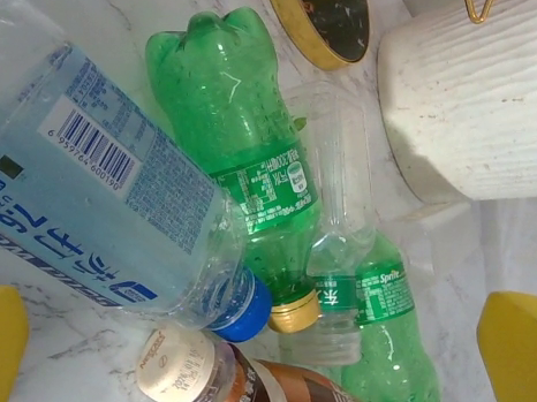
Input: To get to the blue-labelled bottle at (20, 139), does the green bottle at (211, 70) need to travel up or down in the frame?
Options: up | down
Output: down
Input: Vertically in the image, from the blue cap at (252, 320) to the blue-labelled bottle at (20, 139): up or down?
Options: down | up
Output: up
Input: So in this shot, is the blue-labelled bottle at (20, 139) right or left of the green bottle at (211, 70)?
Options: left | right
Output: left
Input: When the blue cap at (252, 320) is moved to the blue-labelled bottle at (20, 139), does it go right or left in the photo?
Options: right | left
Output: left
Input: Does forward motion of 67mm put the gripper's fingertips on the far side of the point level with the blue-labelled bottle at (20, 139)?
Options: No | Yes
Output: Yes
